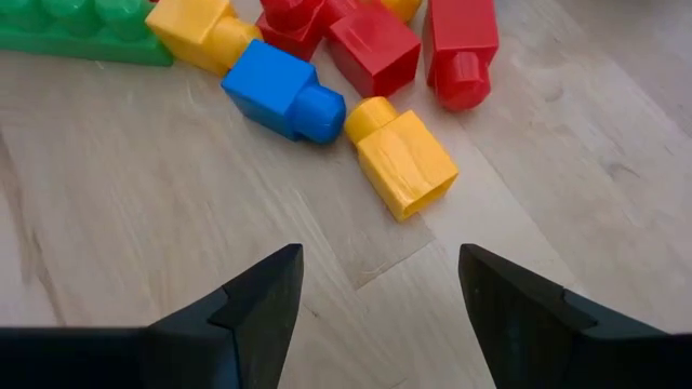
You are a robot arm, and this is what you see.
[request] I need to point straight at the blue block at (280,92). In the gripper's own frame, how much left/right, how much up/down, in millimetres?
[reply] left 44; up 44
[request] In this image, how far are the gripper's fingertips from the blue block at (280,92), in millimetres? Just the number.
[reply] 103
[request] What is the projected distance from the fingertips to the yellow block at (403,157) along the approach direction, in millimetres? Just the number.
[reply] 58
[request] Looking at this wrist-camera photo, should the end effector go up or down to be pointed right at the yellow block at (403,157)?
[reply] up
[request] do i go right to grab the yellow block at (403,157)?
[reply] yep
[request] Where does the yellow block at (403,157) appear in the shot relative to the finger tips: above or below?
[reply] above
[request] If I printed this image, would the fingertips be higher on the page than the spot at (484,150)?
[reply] nope
